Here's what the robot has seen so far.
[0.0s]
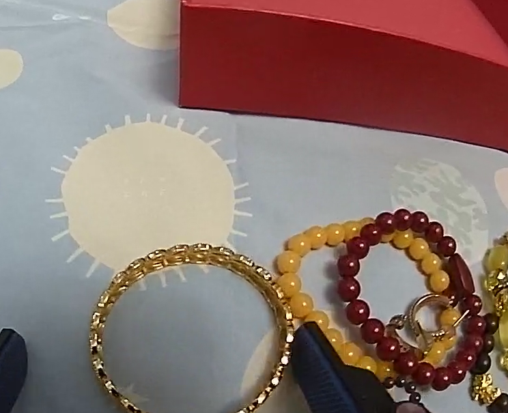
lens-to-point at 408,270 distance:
0.145 metres.
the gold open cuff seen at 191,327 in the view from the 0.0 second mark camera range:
0.119 metres.
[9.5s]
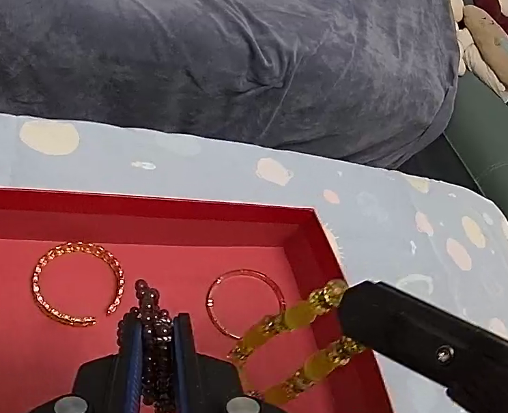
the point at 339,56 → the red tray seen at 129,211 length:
0.792 metres.
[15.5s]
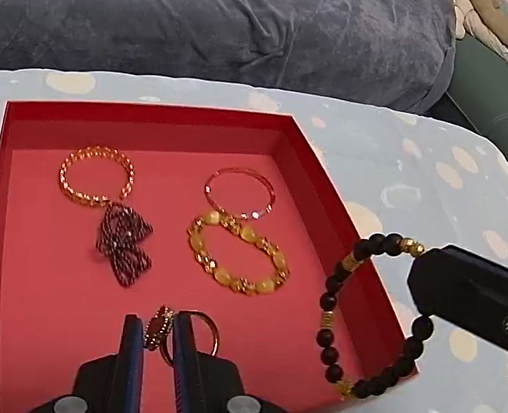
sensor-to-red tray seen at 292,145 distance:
0.367 metres.
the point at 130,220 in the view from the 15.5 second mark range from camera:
0.283 metres.
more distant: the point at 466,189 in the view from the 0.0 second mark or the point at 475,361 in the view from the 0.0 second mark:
The point at 466,189 in the view from the 0.0 second mark.
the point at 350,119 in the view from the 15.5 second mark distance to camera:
0.511 metres.
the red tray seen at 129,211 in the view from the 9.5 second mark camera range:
0.252 metres.
